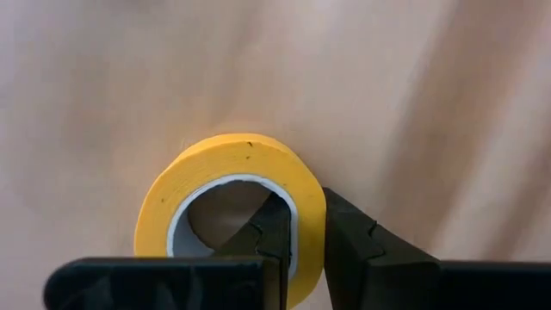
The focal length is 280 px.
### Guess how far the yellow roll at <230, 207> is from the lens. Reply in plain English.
It's roughly 105mm from the lens.

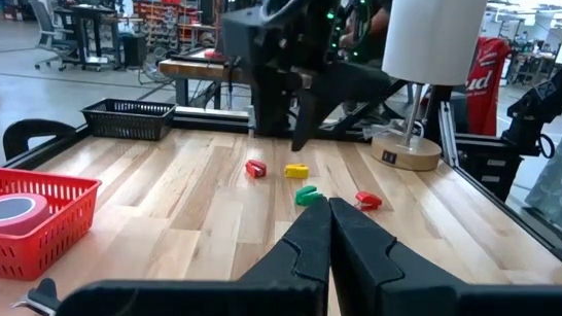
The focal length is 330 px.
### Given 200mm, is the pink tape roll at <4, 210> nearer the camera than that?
No.

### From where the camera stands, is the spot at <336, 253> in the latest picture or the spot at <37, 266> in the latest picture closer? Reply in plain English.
It looks like the spot at <336, 253> in the latest picture is nearer.

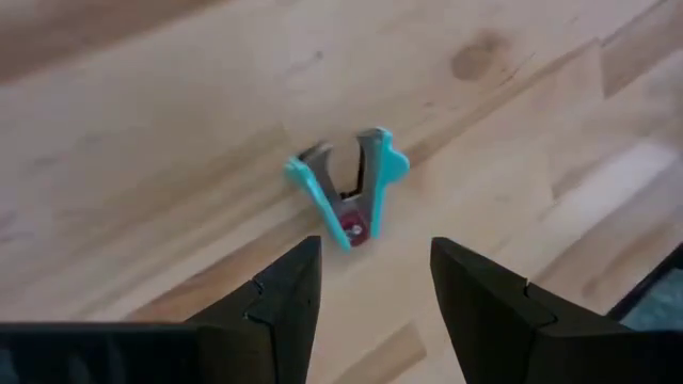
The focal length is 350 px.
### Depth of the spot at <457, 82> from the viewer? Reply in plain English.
That's 196mm.

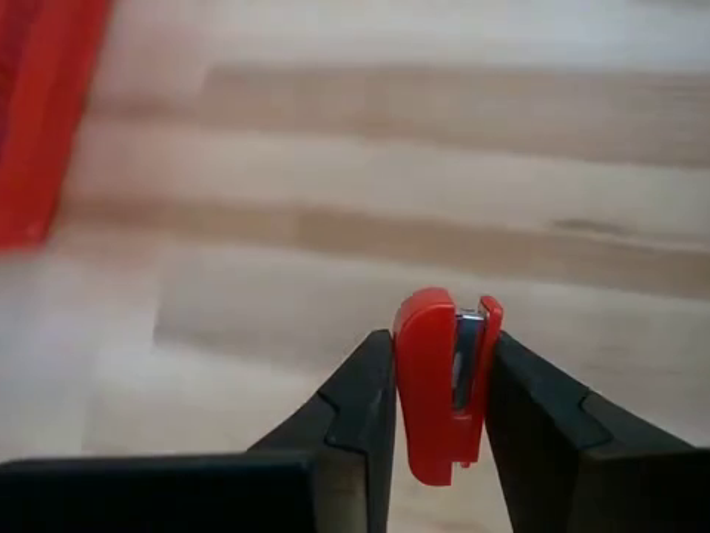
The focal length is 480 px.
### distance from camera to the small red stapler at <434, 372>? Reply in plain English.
Roughly 90mm from the viewpoint.

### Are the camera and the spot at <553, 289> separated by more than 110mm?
Yes.

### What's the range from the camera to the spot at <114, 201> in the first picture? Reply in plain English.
About 104mm from the camera.

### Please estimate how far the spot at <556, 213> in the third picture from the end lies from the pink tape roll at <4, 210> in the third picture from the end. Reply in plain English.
approx 2442mm

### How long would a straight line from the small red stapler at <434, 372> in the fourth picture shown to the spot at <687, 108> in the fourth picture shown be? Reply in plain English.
About 127mm apart.

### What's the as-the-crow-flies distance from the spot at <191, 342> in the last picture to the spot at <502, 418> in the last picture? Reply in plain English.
About 131mm, straight-line.

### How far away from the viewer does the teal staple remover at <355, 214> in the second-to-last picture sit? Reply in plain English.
171mm from the camera.

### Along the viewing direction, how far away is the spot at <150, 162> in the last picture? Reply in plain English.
Around 195mm.

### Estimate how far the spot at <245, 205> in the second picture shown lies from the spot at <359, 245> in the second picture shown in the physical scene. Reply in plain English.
That's roughly 410mm.

